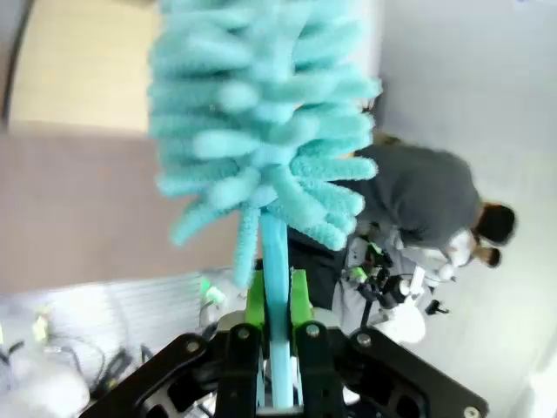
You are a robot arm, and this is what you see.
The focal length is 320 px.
The spot at (499, 273) — depth in feet?

8.8 ft.

Would you say the spot at (468, 138) lies more than 20 ft from where the camera is? Return a boolean.

False

Guess how far the spot at (482, 185) is from the lens. Give it in feet.

9.0 ft.

the spot at (5, 215) vs the spot at (502, 300), which is further away

The spot at (502, 300).

I want to know how far the spot at (468, 138) is from the spot at (75, 135). Give it in feet.

10.9 ft.

The spot at (526, 74) is how far from the camera in feet?

7.3 ft.

Kindly provide the distance between the spot at (502, 300) and the spot at (526, 74). Give it in feet.

7.6 ft.

Estimate how far the spot at (499, 273) lies from the spot at (482, 185) in the physical scene. Give it in feet.

3.0 ft.

